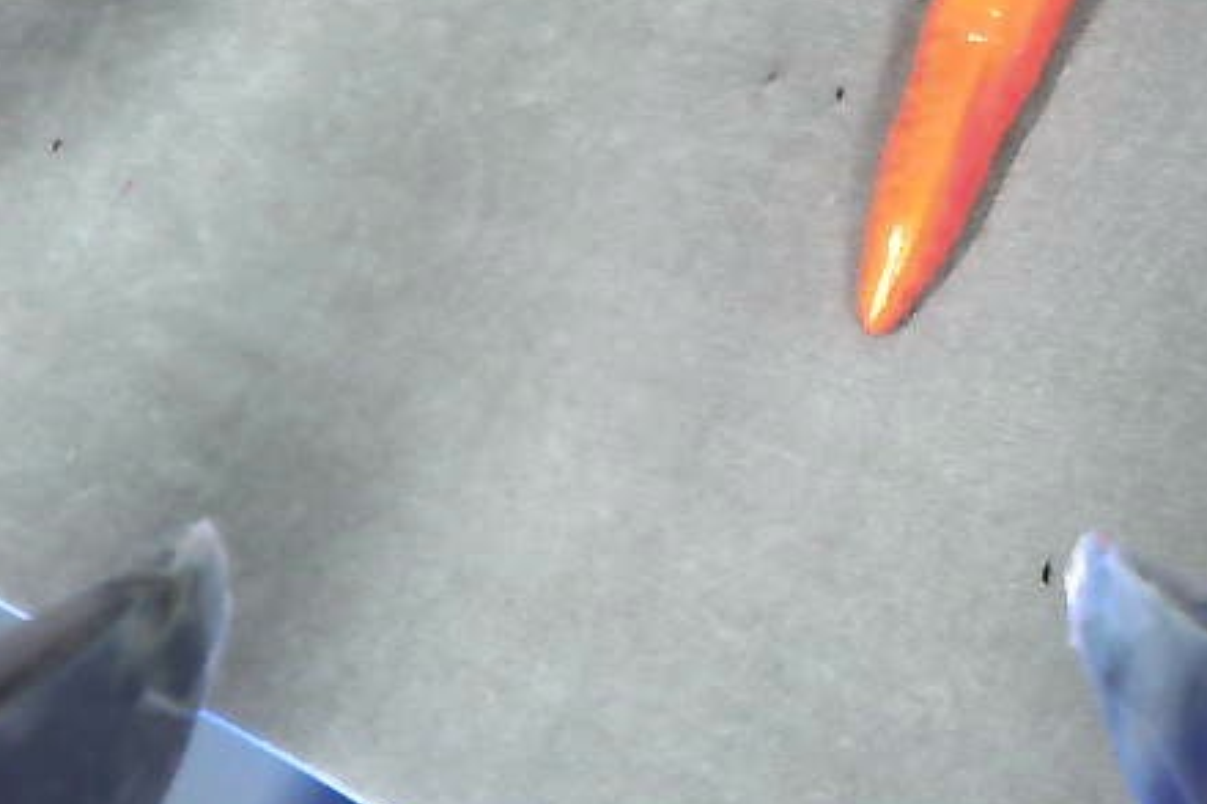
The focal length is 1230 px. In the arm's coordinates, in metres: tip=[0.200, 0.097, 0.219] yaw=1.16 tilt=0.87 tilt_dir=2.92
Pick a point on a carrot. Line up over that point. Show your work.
Carrot: at (966, 89)
Spot straight below the gripper: (824, 802)
Offset right in the picture ~ 0.055 m
Offset up in the picture ~ 0.187 m
Picture right, in the arm's axes = (cos(yaw), sin(yaw)) = (cos(1.16), sin(1.16)) = (0.399, 0.917)
Picture up, in the arm's axes = (-sin(yaw), cos(yaw)) = (-0.917, 0.399)
Move = offset right * picture right + offset up * picture up = 0.055 * (0.399, 0.917) + 0.187 * (-0.917, 0.399) = (-0.150, 0.125) m
Goal = tip + move = (0.200, 0.097) + (-0.150, 0.125) = (0.050, 0.222) m
Distance to move = sqrt((-0.150)**2 + 0.125**2) = 0.195 m
Lined up to begin with (within 0.02 m)? 0.195 >= 0.02, so no
